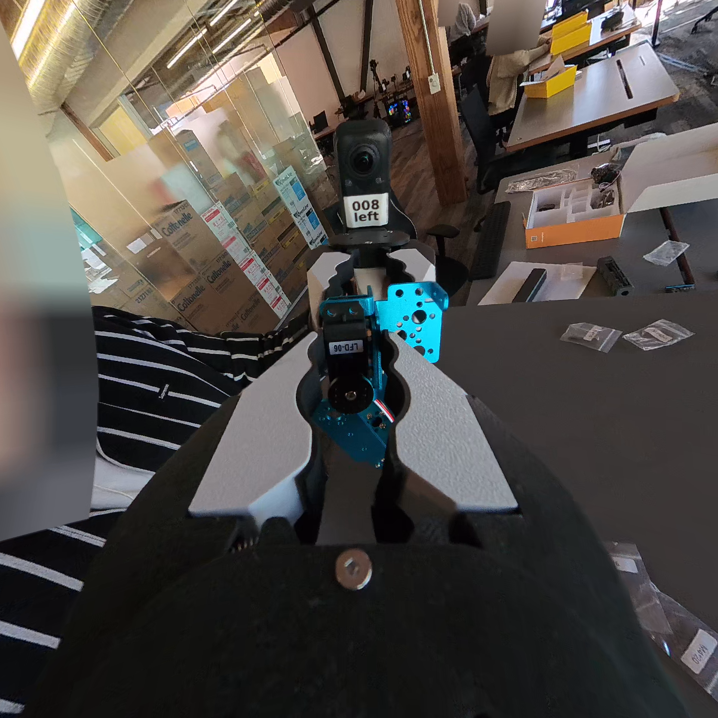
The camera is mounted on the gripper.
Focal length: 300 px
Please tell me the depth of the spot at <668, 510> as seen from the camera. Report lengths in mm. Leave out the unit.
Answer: 290
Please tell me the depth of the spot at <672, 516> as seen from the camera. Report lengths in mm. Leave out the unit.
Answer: 286
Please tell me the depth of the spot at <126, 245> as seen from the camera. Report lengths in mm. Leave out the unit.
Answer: 2005
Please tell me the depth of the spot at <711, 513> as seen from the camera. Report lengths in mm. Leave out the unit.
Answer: 277
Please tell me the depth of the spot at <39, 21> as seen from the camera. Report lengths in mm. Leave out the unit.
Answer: 2109
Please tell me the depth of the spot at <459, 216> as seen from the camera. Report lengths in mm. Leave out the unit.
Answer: 3123
